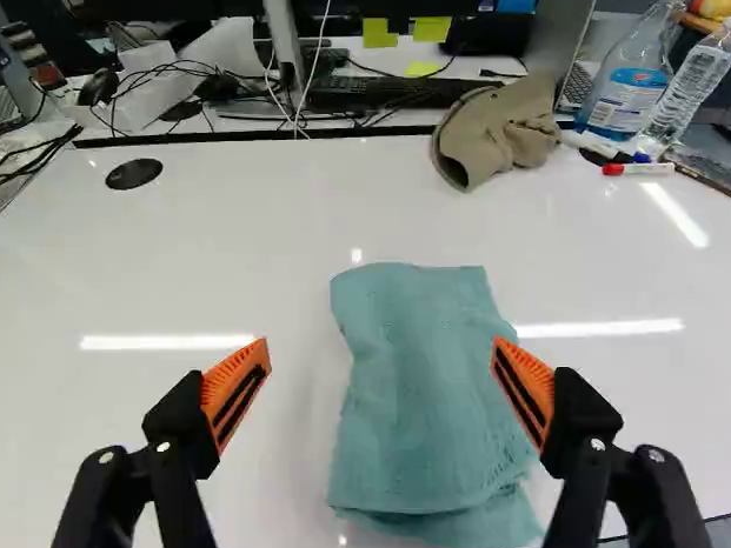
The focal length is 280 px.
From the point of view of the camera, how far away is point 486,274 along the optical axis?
0.34 metres

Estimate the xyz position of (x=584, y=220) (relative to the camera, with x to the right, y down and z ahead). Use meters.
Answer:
(0.317, -0.077, 0.392)

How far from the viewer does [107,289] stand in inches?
12.89

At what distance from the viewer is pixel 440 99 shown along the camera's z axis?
0.59 m

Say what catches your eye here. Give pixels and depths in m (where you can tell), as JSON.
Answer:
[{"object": "tan cloth", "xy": [502, 138], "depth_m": 0.463}, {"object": "black disc", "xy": [133, 175], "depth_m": 0.477}, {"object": "clear bottle", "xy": [700, 79]}, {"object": "spray bottle", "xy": [628, 79], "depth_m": 0.445}, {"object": "red marker", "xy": [638, 168], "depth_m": 0.444}, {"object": "towel", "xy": [419, 392], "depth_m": 0.230}]

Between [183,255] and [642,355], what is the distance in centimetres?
53.1

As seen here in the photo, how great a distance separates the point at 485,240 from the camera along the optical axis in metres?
0.38

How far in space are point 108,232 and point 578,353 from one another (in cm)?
59.6

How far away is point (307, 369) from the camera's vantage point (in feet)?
0.90

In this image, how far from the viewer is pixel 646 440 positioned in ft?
0.73

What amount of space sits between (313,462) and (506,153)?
0.50 m

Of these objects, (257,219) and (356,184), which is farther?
(356,184)

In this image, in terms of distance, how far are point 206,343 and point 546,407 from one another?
0.970 ft

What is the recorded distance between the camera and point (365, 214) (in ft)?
1.36

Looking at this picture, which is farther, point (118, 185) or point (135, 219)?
point (118, 185)

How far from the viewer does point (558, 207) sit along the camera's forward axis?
41.1 centimetres

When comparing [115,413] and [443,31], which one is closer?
[115,413]

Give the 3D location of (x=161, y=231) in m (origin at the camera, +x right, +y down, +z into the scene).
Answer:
(-0.273, -0.057, 0.388)
